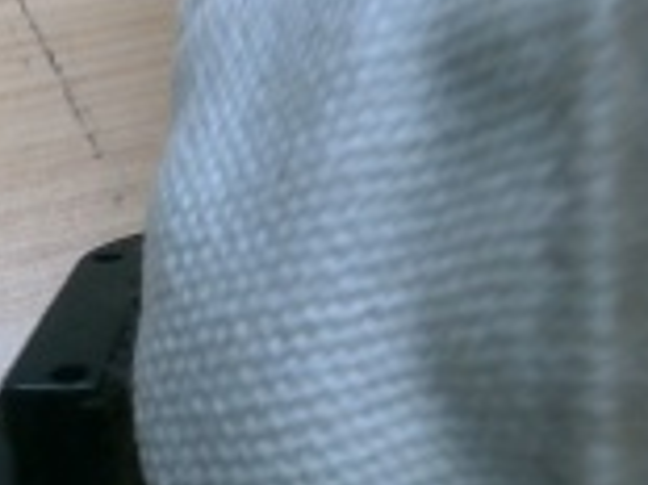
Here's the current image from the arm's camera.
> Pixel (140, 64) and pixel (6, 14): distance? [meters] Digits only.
0.03
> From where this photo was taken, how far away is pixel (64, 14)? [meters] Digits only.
0.18
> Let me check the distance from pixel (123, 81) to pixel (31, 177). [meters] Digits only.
0.03
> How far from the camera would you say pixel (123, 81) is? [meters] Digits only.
0.18
